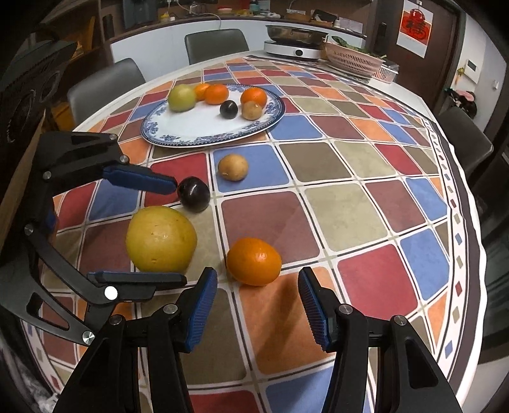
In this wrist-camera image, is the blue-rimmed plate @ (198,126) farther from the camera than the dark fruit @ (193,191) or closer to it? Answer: Farther
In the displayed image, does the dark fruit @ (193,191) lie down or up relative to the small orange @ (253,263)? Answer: Up
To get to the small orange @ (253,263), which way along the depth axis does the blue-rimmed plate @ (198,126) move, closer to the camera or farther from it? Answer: Closer
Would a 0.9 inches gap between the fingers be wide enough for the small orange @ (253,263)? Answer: No
